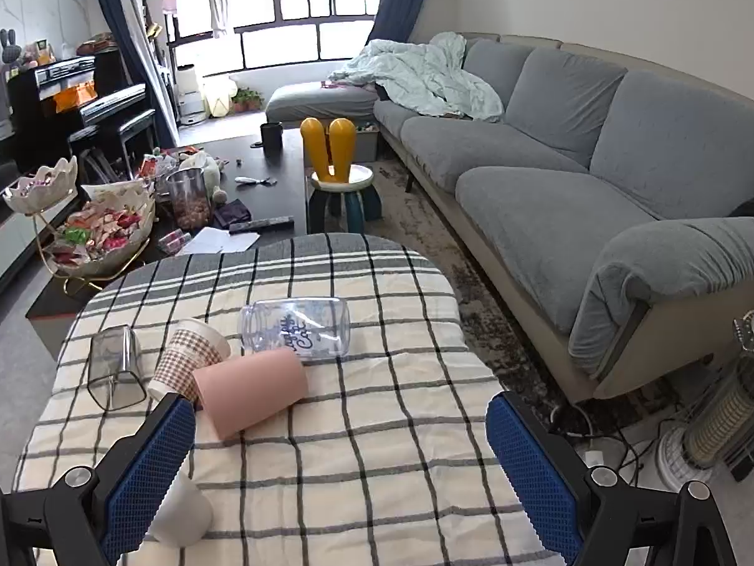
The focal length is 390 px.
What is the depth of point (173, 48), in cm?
367.0
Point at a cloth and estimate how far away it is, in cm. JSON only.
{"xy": [426, 79], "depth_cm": 200.9}
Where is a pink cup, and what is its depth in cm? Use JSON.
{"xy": [242, 391], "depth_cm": 34.5}
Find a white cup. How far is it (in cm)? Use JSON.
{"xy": [184, 518], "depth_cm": 26.2}
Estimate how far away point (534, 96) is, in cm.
150.9
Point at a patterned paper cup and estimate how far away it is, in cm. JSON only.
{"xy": [194, 346], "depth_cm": 39.3}
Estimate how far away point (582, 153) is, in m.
1.28
